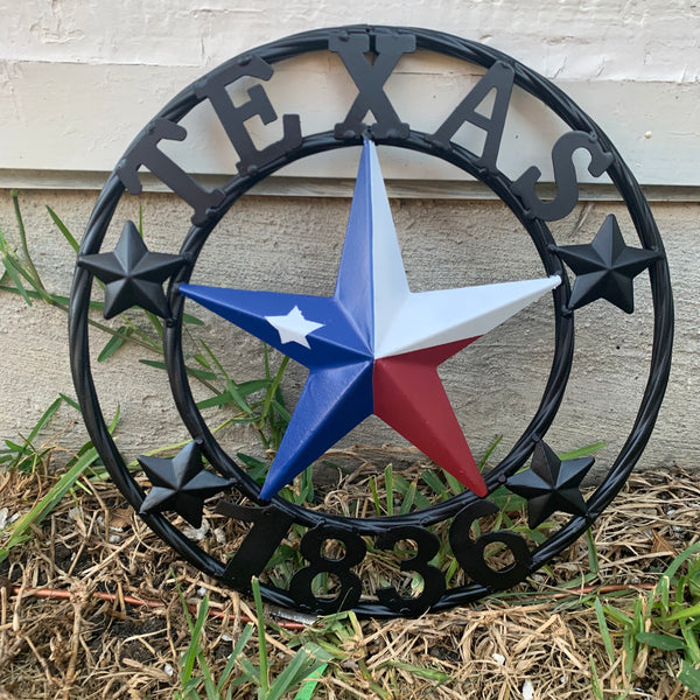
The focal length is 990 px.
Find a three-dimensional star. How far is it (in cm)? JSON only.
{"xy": [372, 341], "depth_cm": 48.9}
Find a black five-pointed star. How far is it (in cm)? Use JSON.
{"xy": [606, 267], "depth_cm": 49.9}
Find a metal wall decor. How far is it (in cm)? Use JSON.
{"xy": [373, 334], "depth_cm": 48.9}
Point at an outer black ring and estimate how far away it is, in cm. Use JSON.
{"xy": [503, 190], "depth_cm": 51.3}
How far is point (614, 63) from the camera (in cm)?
53.0
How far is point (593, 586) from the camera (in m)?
0.557
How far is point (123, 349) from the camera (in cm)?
59.3
